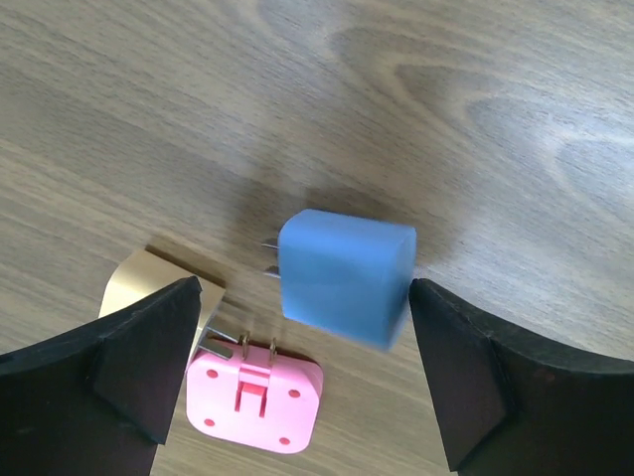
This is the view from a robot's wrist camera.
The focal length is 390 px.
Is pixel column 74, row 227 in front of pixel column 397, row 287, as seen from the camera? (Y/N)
N
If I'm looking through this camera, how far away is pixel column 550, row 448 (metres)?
0.064 meters
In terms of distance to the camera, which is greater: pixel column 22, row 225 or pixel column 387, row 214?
Pixel column 22, row 225
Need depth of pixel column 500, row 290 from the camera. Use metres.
0.159 meters
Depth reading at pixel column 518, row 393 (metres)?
0.070 meters
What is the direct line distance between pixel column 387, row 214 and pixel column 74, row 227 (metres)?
0.140 meters
